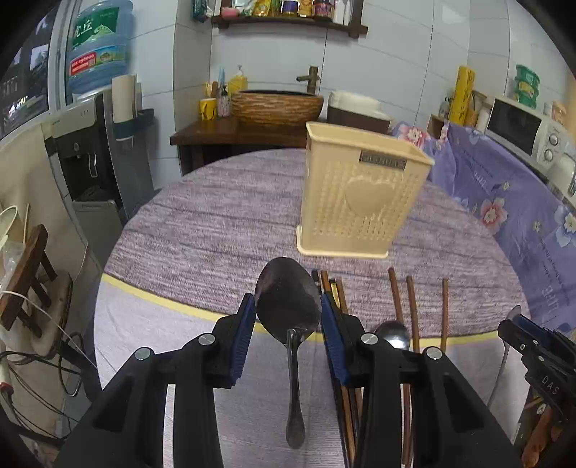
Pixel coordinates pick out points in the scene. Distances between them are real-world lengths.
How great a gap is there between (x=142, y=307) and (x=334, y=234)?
249 mm

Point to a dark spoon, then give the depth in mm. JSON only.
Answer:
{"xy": [288, 302], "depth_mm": 111}

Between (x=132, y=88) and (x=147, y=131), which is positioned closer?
(x=132, y=88)

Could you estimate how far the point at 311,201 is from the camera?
237mm

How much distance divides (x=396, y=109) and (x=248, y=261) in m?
1.248

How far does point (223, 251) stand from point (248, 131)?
61.2 cm

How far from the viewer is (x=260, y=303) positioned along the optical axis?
0.114m

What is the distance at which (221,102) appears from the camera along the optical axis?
34.58 inches

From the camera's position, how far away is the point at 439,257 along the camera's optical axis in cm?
31.0

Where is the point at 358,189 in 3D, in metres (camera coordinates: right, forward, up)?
(0.073, 0.220, 0.056)

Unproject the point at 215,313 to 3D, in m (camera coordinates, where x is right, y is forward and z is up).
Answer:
(-0.077, 0.217, -0.076)

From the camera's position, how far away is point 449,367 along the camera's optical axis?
0.052 m

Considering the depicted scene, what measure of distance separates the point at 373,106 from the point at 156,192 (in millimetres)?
961

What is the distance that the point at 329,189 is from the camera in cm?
22.5

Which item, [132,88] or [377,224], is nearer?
[377,224]

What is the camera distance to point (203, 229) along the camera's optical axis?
0.312 metres

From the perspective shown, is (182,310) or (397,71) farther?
(397,71)

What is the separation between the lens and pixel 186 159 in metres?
0.849

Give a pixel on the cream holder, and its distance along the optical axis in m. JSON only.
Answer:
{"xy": [360, 201], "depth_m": 0.232}
